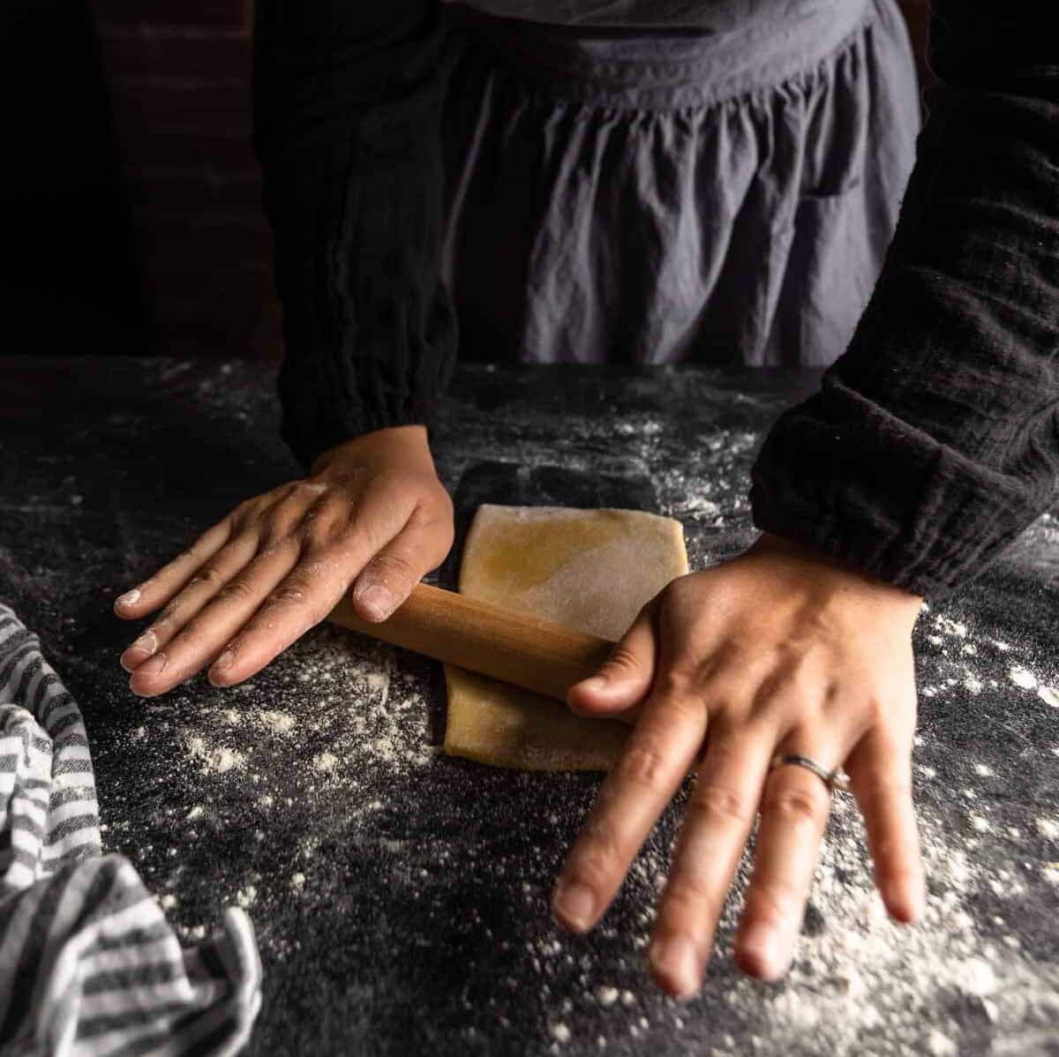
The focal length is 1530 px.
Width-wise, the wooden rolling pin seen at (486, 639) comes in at 31 millimetres.
